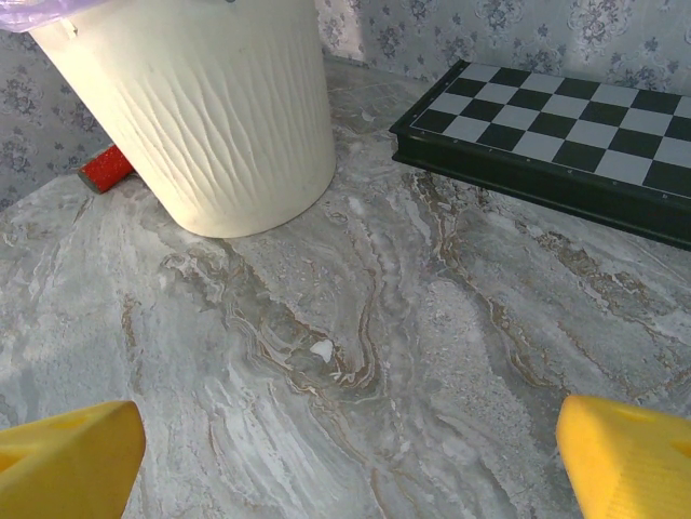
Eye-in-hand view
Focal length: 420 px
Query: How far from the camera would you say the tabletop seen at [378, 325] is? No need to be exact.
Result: Approximately 15 in.
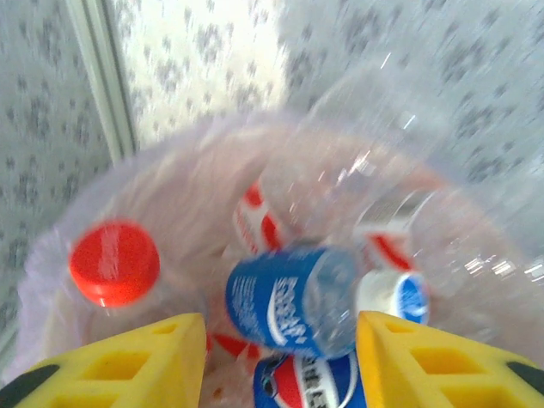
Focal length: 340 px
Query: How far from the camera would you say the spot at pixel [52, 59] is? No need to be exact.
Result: Approximately 15 in.
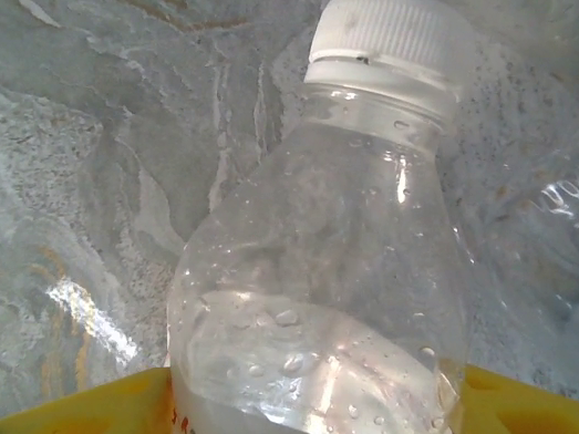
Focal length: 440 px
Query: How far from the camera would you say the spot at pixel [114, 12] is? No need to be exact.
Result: Approximately 5 in.
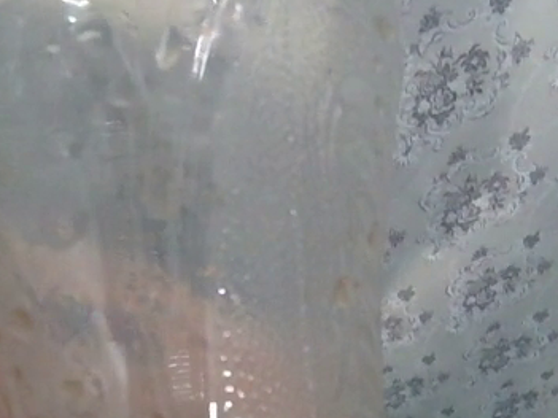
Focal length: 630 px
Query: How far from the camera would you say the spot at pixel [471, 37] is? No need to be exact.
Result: Approximately 12 in.
